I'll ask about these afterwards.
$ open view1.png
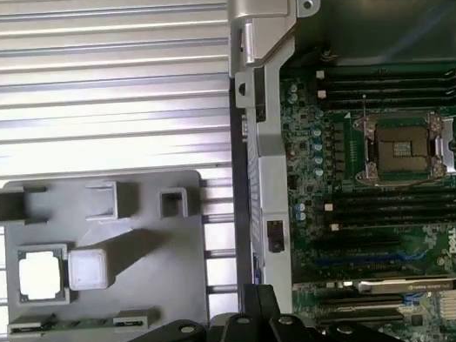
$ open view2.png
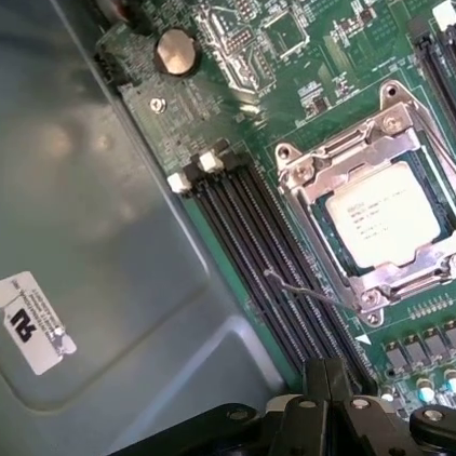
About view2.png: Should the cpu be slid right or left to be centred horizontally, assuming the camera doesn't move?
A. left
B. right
A. left
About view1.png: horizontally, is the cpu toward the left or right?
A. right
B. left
B. left
